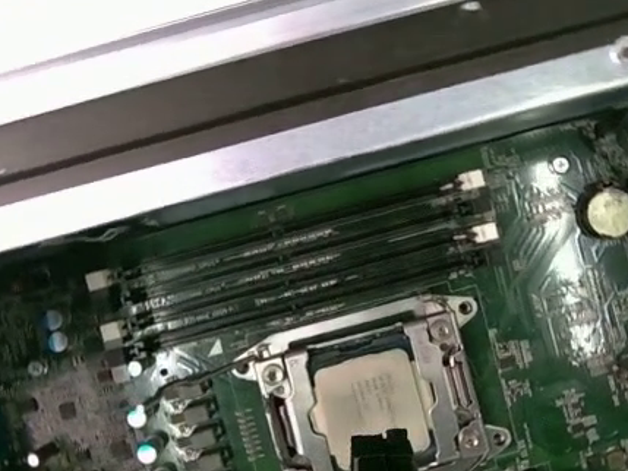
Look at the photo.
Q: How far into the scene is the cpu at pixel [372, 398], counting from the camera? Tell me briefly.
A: The depth is 22.9 cm.
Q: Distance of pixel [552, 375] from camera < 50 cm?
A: Yes.
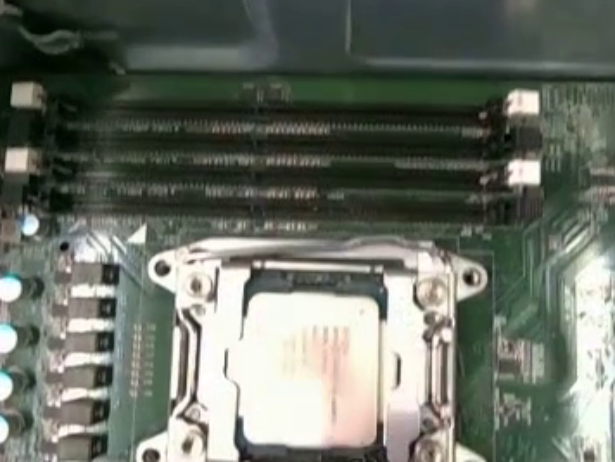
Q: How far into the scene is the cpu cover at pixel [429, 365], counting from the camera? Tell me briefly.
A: The depth is 19.9 cm.
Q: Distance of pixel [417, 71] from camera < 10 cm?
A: No.
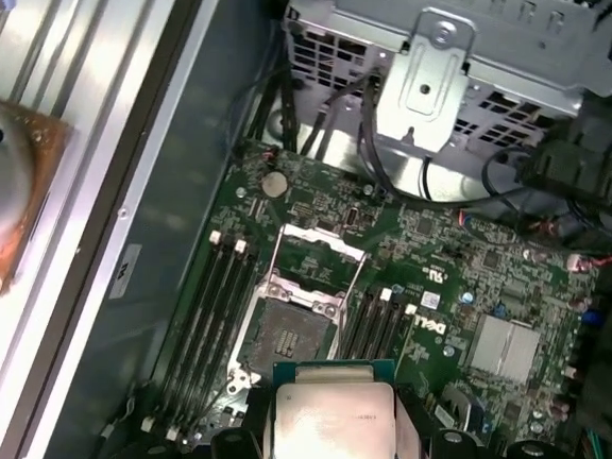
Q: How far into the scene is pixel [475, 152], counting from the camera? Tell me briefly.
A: The depth is 35.3 cm.
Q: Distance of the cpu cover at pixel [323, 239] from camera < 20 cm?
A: No.
